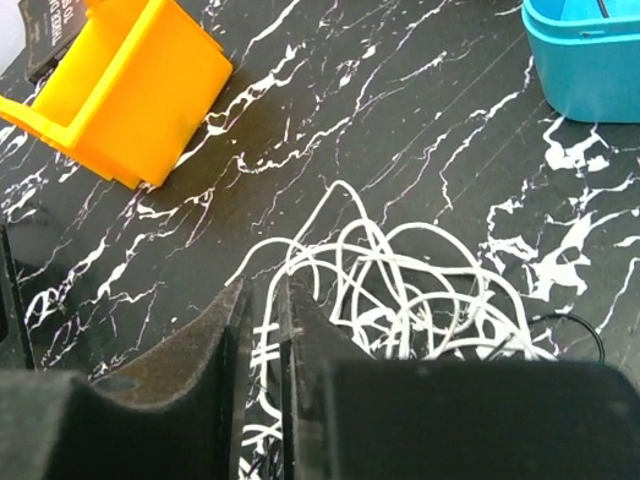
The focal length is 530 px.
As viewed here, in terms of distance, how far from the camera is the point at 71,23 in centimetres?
53.0

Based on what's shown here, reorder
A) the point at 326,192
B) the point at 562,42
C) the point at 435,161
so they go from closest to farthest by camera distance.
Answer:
the point at 562,42
the point at 435,161
the point at 326,192

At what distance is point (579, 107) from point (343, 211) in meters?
0.117

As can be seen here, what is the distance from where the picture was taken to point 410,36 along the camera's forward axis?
0.987 feet

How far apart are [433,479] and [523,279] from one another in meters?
0.204

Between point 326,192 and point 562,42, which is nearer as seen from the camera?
point 562,42

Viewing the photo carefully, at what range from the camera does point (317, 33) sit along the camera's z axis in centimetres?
34.1

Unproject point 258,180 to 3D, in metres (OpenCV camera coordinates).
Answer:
(-0.037, -0.036, 0.317)

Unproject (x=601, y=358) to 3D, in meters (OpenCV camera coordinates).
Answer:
(0.100, 0.042, 0.196)

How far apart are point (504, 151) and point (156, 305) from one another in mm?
215

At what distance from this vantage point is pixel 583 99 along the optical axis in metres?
0.217

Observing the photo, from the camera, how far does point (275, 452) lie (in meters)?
0.244

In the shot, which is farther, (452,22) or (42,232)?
(42,232)

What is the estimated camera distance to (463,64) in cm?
27.5

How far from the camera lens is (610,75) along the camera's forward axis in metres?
0.199

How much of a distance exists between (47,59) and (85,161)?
0.879 feet

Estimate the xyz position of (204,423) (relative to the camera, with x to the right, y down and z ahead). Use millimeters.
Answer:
(-16, 25, 72)

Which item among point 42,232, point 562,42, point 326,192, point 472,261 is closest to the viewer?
point 562,42

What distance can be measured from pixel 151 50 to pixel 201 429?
11.63 inches

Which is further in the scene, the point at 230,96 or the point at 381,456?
the point at 230,96

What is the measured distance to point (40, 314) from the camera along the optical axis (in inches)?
14.90

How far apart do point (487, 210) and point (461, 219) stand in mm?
12

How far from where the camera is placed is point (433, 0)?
0.991 ft
